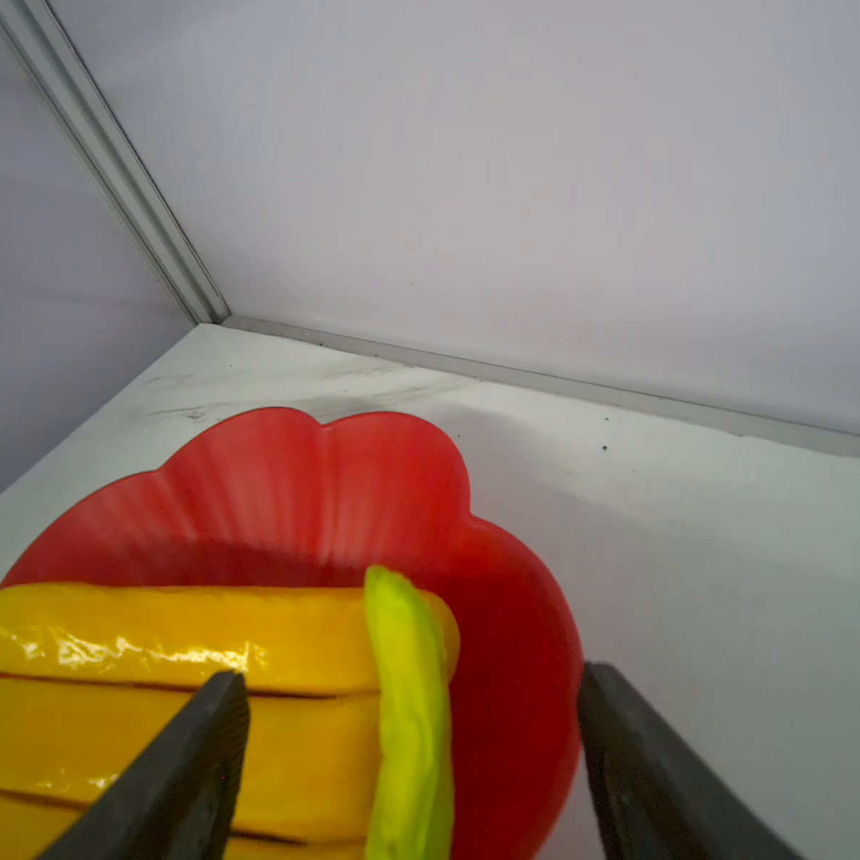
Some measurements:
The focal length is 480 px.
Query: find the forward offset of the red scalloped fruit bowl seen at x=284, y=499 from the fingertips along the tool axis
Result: Approximately 12.8 centimetres.
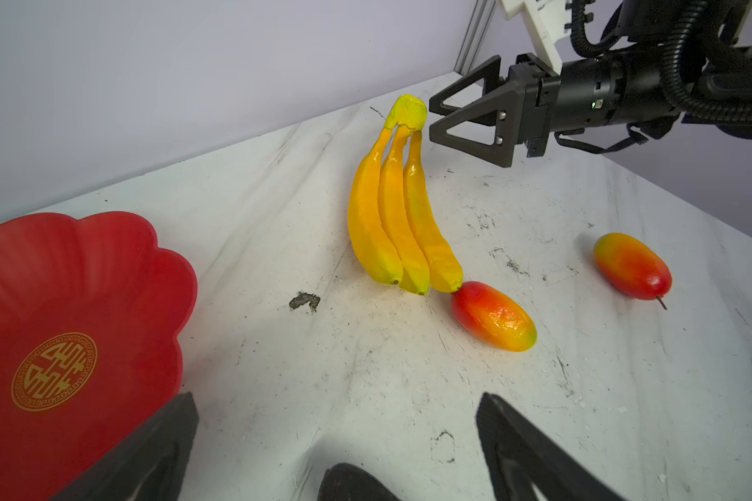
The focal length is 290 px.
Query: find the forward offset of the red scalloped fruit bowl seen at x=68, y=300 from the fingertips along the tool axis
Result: Approximately 16.7 centimetres.
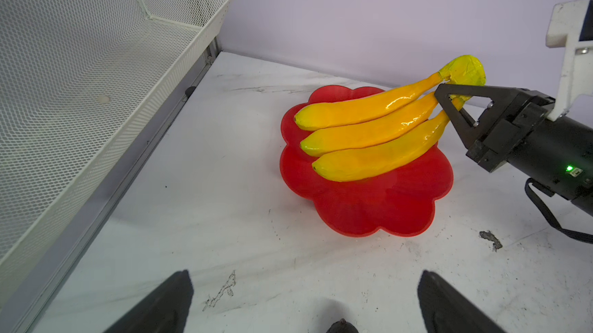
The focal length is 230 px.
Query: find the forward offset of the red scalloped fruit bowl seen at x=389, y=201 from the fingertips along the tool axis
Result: Approximately 21.7 centimetres.
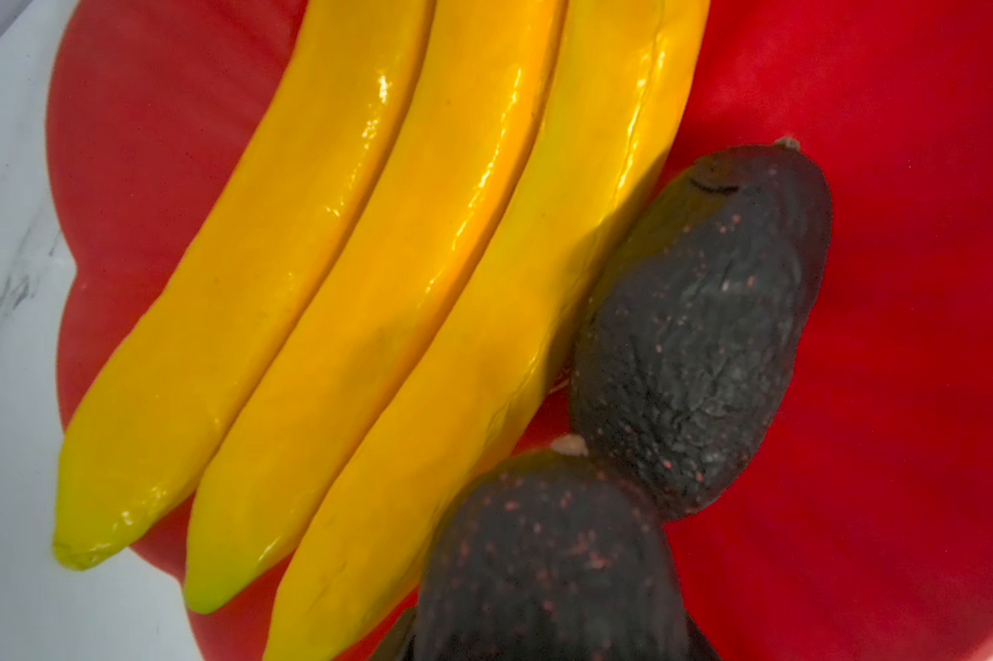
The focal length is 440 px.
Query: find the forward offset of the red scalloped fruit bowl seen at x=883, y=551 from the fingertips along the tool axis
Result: Approximately 0.9 centimetres.
